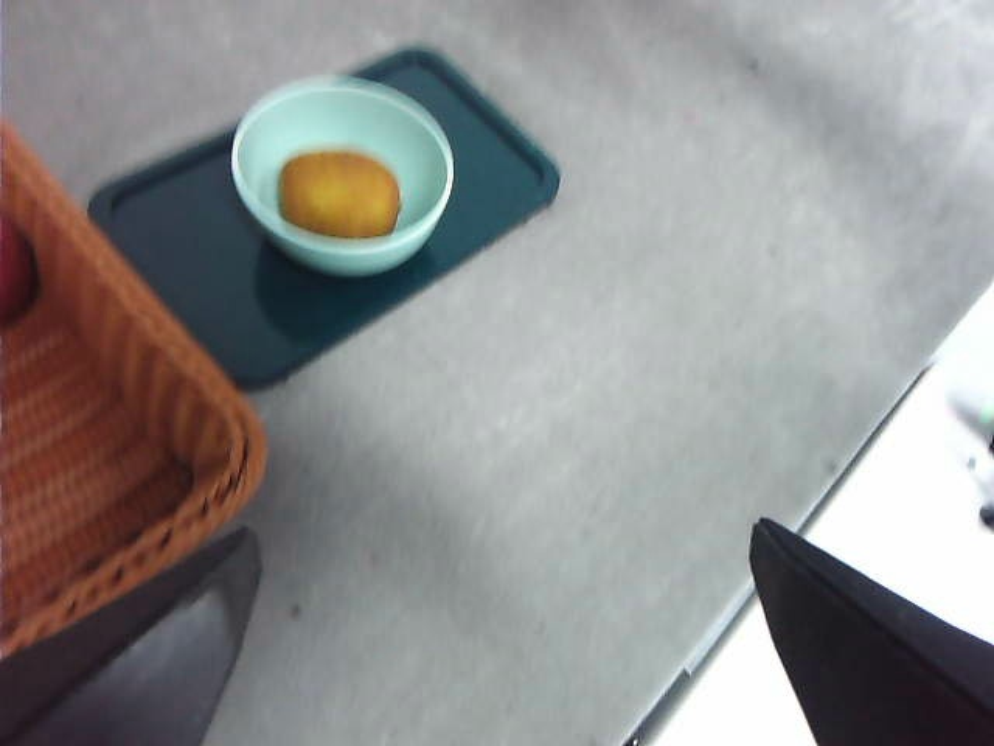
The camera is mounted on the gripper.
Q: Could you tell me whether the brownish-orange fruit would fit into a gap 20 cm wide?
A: Yes
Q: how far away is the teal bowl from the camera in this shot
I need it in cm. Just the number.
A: 41.3
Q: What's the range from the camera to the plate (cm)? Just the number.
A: 41.9
